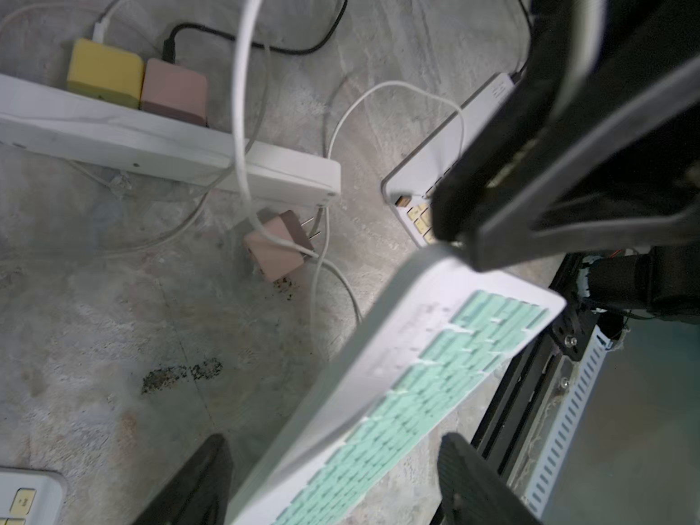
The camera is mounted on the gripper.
finger alignment to the yellow adapter seen at column 105, row 70:
left: 0.153 meters, then up: 0.111 meters
gripper advance to level with the power strip seen at column 36, row 117:
0.133 meters
lateral and vertical end effector move to the power strip seen at column 36, row 117:
left: 0.171 meters, then up: 0.086 meters
fingertip approach distance the yellow adapter seen at column 105, row 70:
0.179 meters
